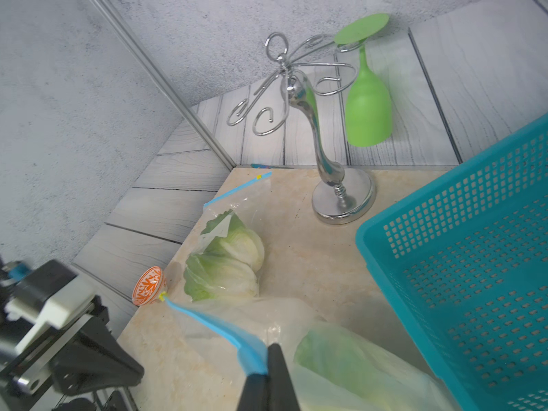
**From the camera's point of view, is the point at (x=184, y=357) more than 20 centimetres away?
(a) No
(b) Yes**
(b) Yes

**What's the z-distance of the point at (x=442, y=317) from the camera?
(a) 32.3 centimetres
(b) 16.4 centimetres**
(a) 32.3 centimetres

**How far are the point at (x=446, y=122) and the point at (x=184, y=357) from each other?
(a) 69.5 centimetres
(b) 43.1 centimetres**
(a) 69.5 centimetres

